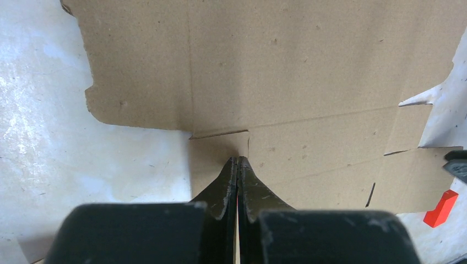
* **the red block at (436, 215) offset from gripper (L/R):** Right by 255mm.
* **end effector to the red block at (436, 215) axial:** 31mm.
